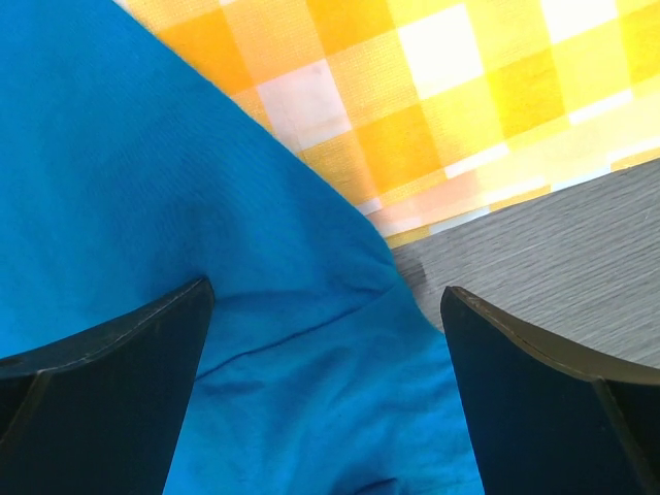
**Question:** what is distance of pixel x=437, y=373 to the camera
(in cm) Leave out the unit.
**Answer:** 16.8

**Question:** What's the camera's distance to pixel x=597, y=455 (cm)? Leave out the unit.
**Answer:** 6.5

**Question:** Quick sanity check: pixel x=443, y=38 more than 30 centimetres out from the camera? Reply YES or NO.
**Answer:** NO

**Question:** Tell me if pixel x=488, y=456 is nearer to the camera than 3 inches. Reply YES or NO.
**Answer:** NO

